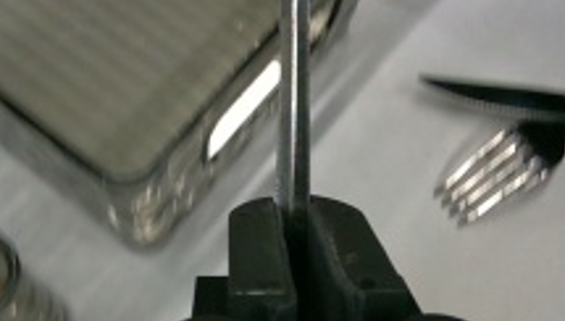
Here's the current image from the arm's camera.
Which of the point at (x=348, y=196) and the point at (x=374, y=306) is the camera farther from? Answer in JSON.
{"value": "point at (x=348, y=196)"}
what's the real distance the point at (x=421, y=164) to the point at (x=374, y=306)
[m] Answer in JSON.
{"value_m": 0.194}
Where along the depth axis is the point at (x=22, y=22), counting from the camera (m)? Answer in JSON.
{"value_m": 0.257}
Checking: how far is the point at (x=421, y=164) from my camera right now (m)? Answer in JSON.
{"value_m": 0.257}
is the point at (x=329, y=17) closer than 0.1 m to the camera
Answer in JSON.
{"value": false}
Checking: how far is the point at (x=127, y=119) from my camera right now (m)? Answer in JSON.
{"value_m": 0.244}
Report the point-to-point distance between the point at (x=256, y=146) and the point at (x=127, y=119). [m] Answer in JSON.
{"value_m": 0.057}
